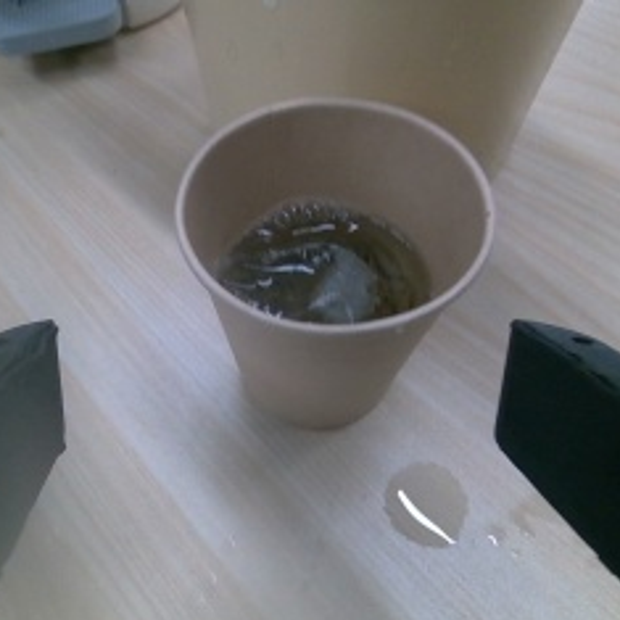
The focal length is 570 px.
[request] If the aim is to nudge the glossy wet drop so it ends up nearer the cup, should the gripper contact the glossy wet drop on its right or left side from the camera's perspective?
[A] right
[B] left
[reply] A
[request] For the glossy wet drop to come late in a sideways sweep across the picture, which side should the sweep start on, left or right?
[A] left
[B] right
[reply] A
